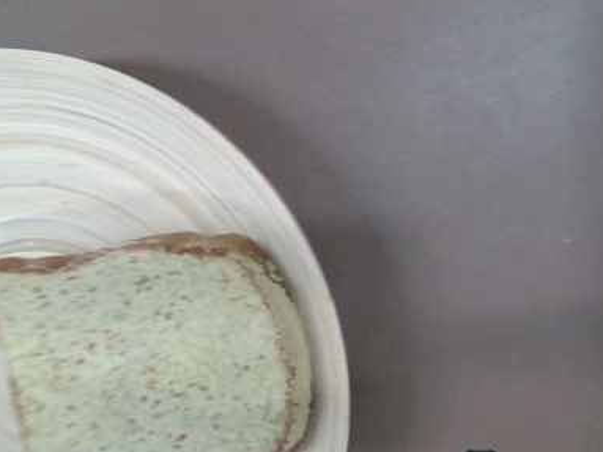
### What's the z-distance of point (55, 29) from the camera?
298 millimetres

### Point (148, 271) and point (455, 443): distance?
169 millimetres

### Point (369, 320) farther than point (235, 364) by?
46 millimetres

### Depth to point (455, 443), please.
293 millimetres

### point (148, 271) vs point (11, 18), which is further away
Point (11, 18)

